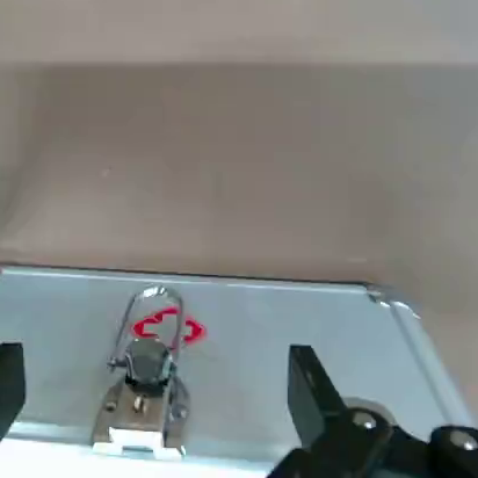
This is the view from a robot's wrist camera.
Query: For the fingers to point straight at the small metal latch at (143, 413), how much horizontal and vertical travel is needed?
Result: Left: 8 mm, down: 33 mm.
Query: Moving forward 40 mm along where it's aimed, does the hand stay short of the small metal latch at (143, 413)?
Result: Nope.
